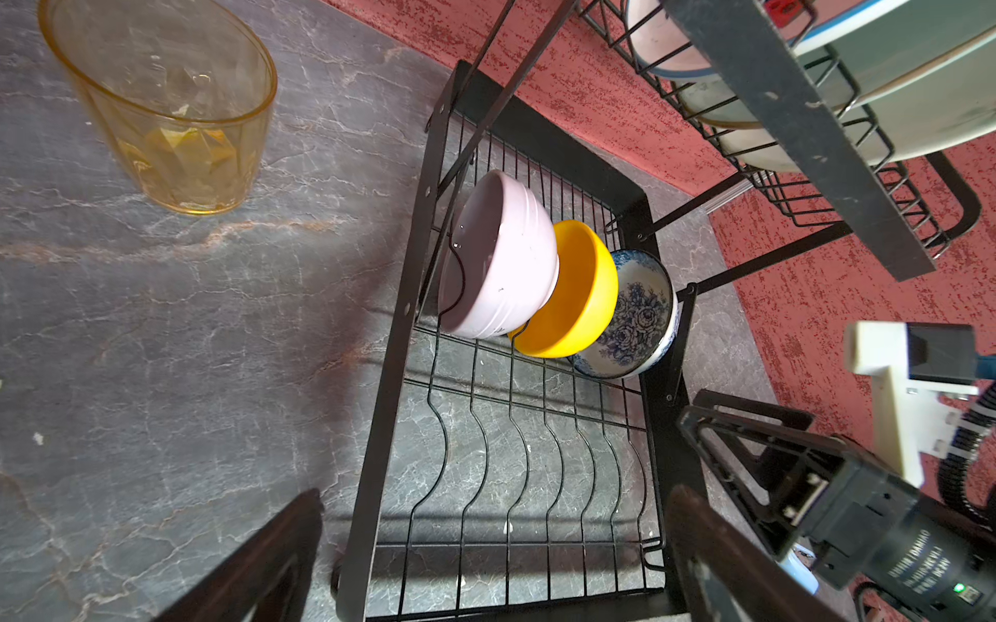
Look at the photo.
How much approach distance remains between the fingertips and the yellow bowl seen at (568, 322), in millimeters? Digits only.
161
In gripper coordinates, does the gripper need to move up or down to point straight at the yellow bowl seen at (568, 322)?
down
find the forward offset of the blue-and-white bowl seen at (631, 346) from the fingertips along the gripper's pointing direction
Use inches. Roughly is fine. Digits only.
9
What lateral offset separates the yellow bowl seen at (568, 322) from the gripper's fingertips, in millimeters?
right 57
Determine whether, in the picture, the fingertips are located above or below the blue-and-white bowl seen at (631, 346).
below
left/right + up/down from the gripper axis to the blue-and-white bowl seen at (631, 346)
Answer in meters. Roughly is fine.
right 0.14, then down 0.10
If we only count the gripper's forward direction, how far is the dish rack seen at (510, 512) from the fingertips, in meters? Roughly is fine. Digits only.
0.11
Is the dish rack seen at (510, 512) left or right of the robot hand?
right
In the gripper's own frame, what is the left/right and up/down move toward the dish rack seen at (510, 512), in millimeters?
right 14, then down 163
